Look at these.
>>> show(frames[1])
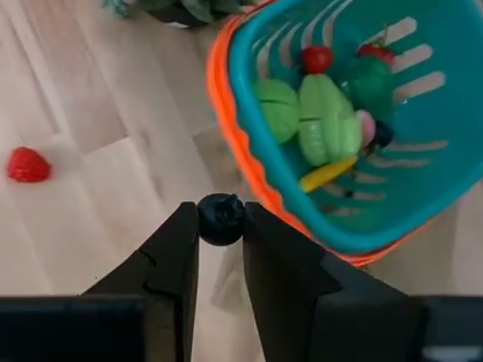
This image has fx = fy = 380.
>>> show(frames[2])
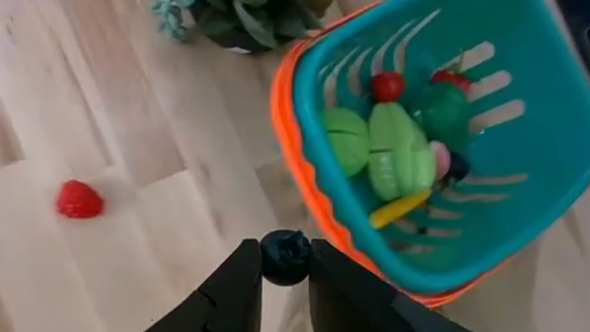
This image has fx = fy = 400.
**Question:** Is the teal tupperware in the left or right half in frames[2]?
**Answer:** right

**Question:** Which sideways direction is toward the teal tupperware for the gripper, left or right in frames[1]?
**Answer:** right

